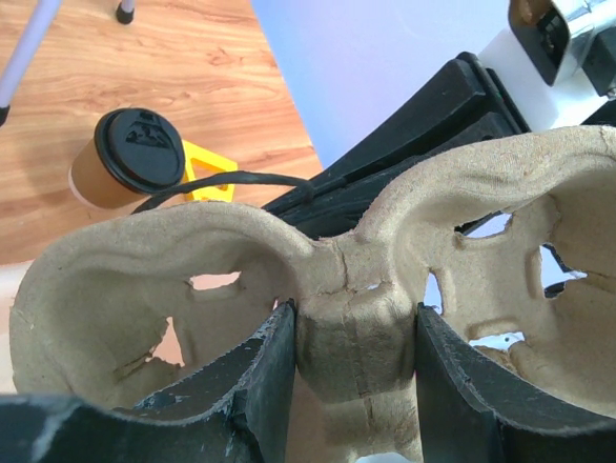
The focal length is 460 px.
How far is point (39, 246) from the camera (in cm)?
42.7
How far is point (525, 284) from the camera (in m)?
0.161
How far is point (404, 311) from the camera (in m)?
0.131
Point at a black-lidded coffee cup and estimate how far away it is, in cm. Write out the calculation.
Position in the image: (128, 163)
Endpoints: (69, 175), (179, 137)
Size in the image = sqrt((179 - 69)^2 + (175 - 137)^2) = 116 px
Physical size: about 11.5 cm
Depth = focal length * physical size / size in the image = 460 * 11.5 / 116 = 45.6 cm
